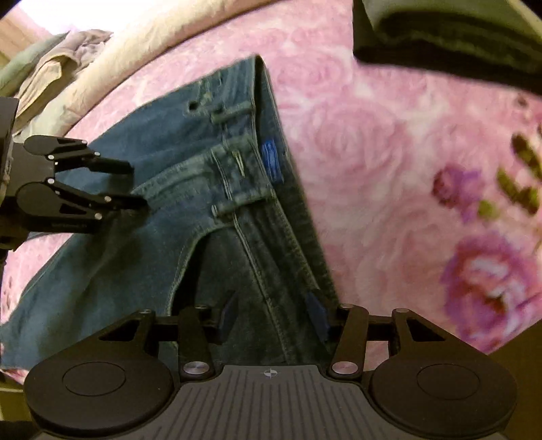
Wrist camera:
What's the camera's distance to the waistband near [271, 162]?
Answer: 8.9 in
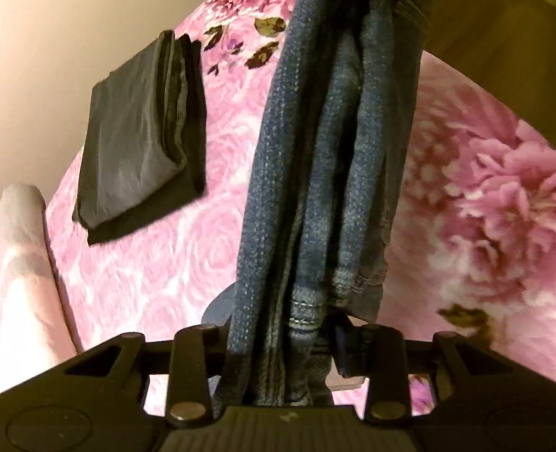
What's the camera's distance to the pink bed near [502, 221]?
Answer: 10.7 in
